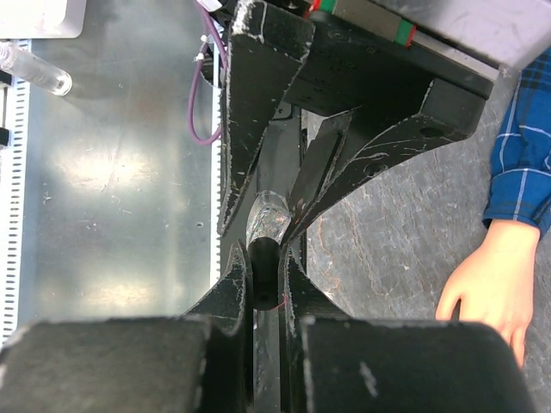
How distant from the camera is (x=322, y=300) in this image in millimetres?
88

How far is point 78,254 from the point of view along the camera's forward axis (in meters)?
0.525

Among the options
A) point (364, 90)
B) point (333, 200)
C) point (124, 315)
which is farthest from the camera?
point (124, 315)

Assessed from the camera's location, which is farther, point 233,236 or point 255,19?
point 233,236

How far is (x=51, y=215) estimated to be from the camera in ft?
1.776

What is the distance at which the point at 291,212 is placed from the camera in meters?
0.175

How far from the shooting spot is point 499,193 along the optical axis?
1.189ft

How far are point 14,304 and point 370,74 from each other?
66.5 centimetres

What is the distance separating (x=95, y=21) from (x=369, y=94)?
600 mm

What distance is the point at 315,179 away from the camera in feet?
0.513

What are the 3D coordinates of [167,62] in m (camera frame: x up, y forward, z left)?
(0.222, 0.512, 0.163)

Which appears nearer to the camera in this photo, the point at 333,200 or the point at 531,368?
the point at 333,200

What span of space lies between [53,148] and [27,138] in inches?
2.35

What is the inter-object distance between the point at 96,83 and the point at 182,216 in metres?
0.267

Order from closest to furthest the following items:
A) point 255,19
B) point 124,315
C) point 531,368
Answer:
point 255,19
point 531,368
point 124,315

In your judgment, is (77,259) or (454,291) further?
(77,259)

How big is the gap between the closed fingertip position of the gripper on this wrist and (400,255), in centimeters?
31.5

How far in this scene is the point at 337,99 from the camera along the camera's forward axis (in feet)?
0.450

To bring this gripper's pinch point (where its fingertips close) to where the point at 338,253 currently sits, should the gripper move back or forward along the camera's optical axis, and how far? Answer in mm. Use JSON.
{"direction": "forward", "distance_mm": 286}

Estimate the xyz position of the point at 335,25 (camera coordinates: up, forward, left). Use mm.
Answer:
(49, 89, -16)

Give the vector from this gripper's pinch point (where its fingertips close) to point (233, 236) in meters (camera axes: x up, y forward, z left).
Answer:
(-0.019, 0.318, 0.054)

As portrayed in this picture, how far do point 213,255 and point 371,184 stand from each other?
234mm

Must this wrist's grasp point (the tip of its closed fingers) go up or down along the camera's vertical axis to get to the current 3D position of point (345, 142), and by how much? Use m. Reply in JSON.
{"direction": "up", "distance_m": 0.046}

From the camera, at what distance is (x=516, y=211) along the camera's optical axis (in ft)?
1.121

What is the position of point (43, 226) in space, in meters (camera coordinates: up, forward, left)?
(-0.032, 0.544, 0.376)

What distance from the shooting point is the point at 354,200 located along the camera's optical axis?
435 millimetres

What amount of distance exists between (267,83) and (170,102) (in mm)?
446
